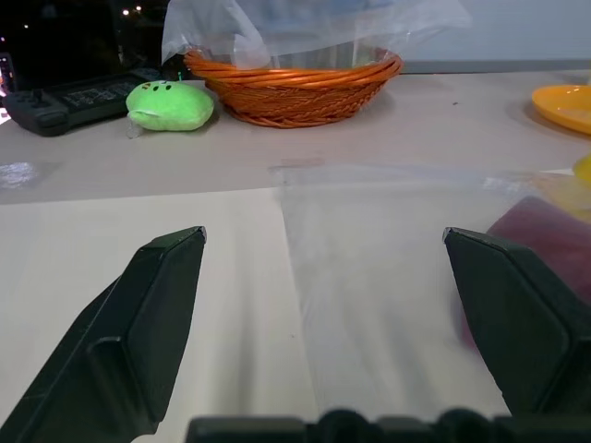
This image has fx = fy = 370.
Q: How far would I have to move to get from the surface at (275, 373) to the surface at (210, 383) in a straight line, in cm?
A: 3.1cm
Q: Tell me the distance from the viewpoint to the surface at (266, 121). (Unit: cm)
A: 41.8cm
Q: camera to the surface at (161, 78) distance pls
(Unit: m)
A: 0.487m
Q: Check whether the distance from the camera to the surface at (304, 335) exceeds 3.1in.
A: yes
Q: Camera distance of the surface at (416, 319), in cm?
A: 19.5cm
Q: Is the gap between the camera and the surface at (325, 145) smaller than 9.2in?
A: no
